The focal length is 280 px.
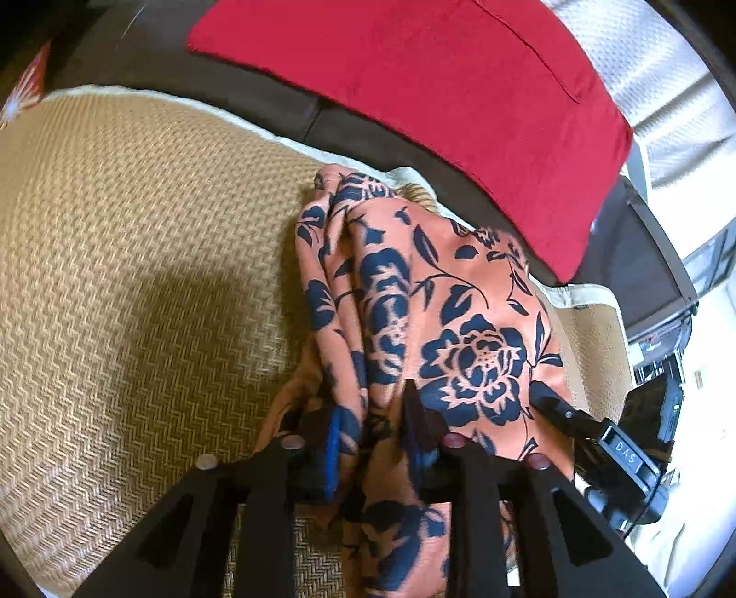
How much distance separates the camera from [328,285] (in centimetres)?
11.6

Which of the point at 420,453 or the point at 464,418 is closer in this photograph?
the point at 420,453

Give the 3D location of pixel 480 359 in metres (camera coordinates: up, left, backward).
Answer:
(-0.021, -0.047, -0.112)

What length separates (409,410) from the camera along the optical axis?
8.6cm

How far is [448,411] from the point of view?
10.0cm

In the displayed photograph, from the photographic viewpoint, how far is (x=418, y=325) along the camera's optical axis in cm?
11.0

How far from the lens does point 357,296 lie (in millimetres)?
109

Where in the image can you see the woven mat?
(138, 276)

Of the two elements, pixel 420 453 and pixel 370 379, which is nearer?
pixel 420 453

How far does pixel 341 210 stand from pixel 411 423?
0.097 meters

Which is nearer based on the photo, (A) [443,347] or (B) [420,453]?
(B) [420,453]

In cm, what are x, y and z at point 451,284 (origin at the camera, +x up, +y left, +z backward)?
(1.2, -3.7, -12.2)

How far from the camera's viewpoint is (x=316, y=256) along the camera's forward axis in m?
0.120

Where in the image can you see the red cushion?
[437,92]

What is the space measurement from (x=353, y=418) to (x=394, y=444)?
16mm

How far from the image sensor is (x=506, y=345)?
0.392 feet

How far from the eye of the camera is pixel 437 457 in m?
0.069

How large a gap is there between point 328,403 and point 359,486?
32mm

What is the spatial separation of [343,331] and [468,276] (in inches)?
2.59
